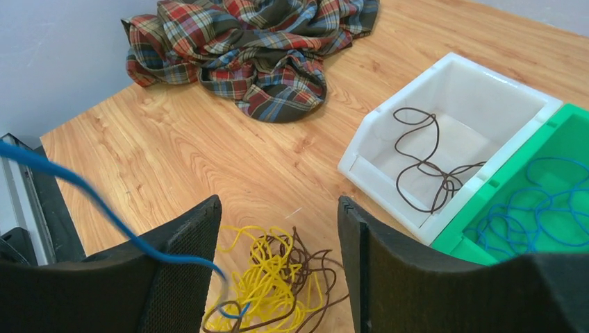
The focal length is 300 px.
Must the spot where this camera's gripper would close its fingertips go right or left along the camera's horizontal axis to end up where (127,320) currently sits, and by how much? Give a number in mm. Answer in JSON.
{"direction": "left", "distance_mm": 29}

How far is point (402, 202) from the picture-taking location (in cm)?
28.3

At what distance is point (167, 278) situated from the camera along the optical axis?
0.267 feet

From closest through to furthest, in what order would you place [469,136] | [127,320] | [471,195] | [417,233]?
[127,320] → [471,195] → [417,233] → [469,136]

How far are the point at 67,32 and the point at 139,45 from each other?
12.4cm

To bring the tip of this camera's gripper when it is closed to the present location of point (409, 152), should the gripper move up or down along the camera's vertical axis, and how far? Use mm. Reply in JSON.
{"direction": "up", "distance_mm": 34}

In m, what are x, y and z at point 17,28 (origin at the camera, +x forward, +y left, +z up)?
(0.417, 0.386, 0.193)

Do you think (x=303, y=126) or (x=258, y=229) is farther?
(x=303, y=126)

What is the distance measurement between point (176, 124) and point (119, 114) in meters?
0.11

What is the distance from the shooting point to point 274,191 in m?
0.36

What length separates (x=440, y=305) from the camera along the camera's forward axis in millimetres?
52

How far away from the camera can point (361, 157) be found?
0.31 metres

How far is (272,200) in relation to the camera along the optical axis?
13.83 inches

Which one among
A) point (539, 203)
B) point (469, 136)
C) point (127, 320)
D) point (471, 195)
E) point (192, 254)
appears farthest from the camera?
point (469, 136)

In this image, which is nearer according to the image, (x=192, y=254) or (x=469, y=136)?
(x=192, y=254)

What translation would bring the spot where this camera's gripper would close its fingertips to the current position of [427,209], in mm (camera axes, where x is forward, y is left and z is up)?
(122, -130, -22)

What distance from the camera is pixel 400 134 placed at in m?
0.36

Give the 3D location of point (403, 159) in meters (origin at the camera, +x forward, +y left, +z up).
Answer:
(0.356, -0.134, 0.007)

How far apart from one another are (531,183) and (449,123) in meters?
0.11

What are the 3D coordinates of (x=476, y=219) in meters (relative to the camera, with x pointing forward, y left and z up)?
(0.297, -0.186, -0.055)

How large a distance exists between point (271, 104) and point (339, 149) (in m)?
0.12

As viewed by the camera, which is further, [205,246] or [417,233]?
[417,233]

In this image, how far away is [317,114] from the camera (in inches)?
16.51

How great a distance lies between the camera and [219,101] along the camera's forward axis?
46.3 centimetres

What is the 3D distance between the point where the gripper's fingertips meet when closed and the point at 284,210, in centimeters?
19.6

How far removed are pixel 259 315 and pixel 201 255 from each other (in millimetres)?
202

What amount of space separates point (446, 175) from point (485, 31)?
0.969ft
